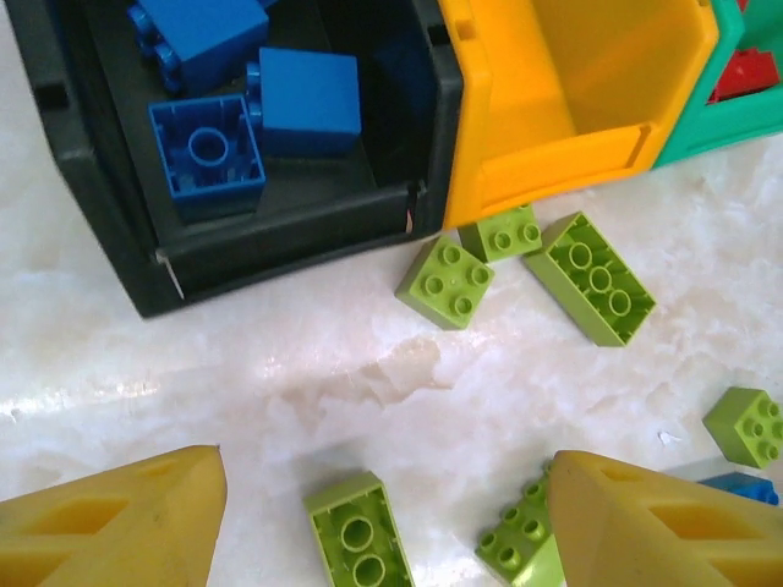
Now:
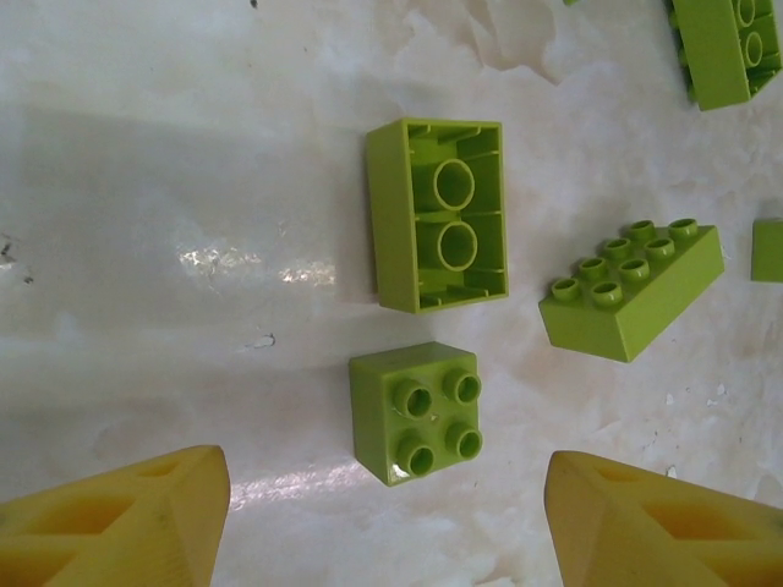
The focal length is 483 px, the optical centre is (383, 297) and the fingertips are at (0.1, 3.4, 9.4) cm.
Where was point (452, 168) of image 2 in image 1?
[354, 521]
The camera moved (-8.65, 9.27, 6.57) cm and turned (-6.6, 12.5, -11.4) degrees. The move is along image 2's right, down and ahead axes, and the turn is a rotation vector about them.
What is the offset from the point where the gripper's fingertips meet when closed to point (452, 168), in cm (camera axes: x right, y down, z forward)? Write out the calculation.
Same point in image 1: (354, 521)
Lens distortion: small
Without the rotation = (354, 521) rotated by (6.6, -12.5, 11.4) degrees = (210, 445)
Parallax in y = 445 − 168 = 277 px
Pixels from centre = 445 − 297 = 148 px
Depth = (focal length × move down − pixels from centre × move ahead) ÷ parallax = (483 × 9.27 − 148 × 6.57) ÷ 277 = (4477.41 − 972.36) ÷ 277 = 3505.05 ÷ 277 = 12.7 cm
Right of the camera = (x − centre x) × depth ÷ focal length = (452 − 383) × 12.7 ÷ 483 = 1.8 cm
Down from the camera = (y − centre y) × depth ÷ focal length = (168 − 297) × 12.7 ÷ 483 = -3.4 cm
From the fingertips = (right, down, depth) − fingertips = (1.8, -3.4, 12.7) − (0.1, 3.4, 9.4) = (1.7, -6.8, 3.3) cm
Would the fingertips close on that exact spot? no
